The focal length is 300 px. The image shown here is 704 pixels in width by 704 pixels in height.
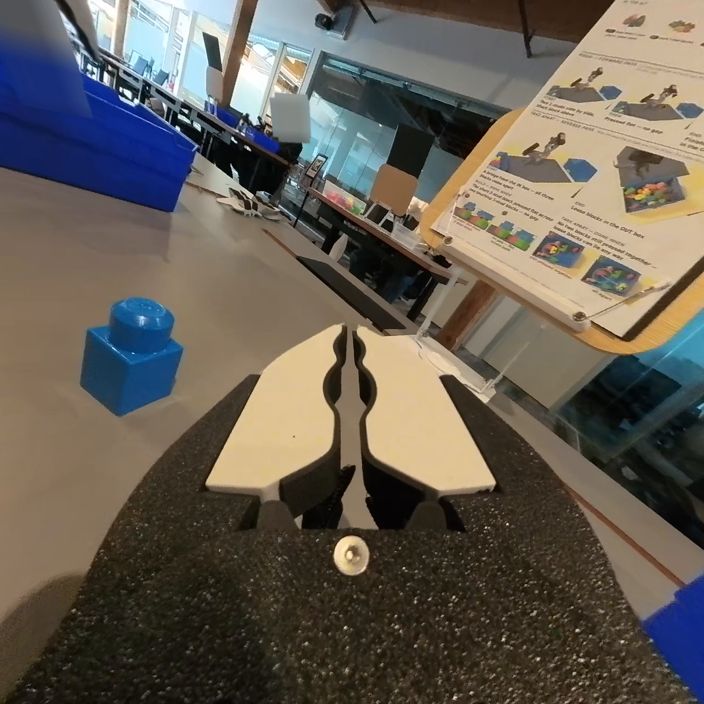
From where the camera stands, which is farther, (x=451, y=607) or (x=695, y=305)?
(x=695, y=305)

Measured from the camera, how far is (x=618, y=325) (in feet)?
1.090

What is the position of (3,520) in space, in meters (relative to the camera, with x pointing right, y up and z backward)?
(-0.128, -0.062, -0.108)

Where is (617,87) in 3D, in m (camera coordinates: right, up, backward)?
(0.337, 0.335, -0.375)

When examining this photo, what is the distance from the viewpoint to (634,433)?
304.2 centimetres

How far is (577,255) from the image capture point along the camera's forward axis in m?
0.361

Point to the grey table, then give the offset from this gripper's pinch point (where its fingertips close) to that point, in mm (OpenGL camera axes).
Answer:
(190, 285), offset (-166, 58, -163)

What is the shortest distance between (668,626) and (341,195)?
2444 millimetres

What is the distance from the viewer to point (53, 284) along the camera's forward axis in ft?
0.700

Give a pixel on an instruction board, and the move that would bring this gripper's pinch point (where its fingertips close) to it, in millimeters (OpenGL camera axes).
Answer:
(571, 171), offset (283, 222, -237)

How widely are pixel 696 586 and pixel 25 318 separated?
1.424ft

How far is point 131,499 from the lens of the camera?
0.060 metres

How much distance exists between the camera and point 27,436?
0.434 feet

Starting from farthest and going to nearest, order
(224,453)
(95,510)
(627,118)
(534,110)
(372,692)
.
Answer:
(534,110) → (627,118) → (95,510) → (224,453) → (372,692)

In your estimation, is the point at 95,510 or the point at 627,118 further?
the point at 627,118

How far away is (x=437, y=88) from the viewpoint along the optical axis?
12.343 ft

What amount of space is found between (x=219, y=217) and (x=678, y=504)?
107.8 cm

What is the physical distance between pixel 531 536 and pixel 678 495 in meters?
0.899

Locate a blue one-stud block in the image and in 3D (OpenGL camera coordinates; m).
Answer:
(131, 358), at (-0.108, -0.003, -0.145)

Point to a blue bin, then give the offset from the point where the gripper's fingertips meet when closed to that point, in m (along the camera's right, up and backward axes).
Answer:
[95, 145], offset (-0.296, 0.229, -0.198)

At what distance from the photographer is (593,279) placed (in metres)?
0.350
